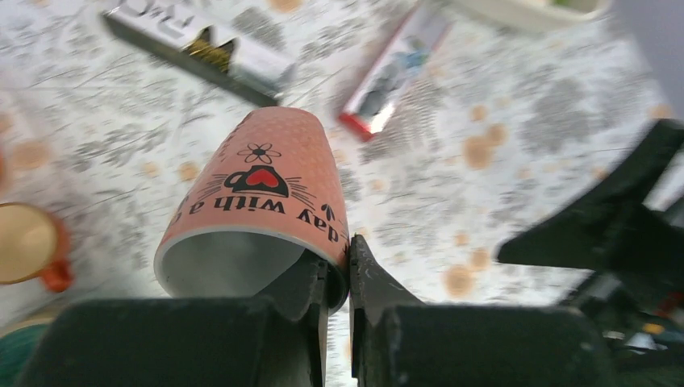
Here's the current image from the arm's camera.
Q: Order the flowered table near (500, 105) and the pink mug near (258, 185) by distance to the camera: which is closest?
A) the pink mug
B) the flowered table
A: A)
Q: How far from the camera would you say point (235, 280) is?
A) 15.6cm
B) 3.9cm
C) 7.8cm
D) 31.0cm
A: A)
Q: What's the distance from my viewpoint to point (404, 226)?
A) 23.1cm
B) 42.7cm
C) 12.5cm
D) 6.7cm
A: B)
Q: In this picture, how far from the camera is point (320, 184)?
A) 22.4cm
B) 13.6cm
A: B)
Q: Between point (340, 367) and point (210, 250), what's closest to the camera?
A) point (340, 367)
B) point (210, 250)
A: B)
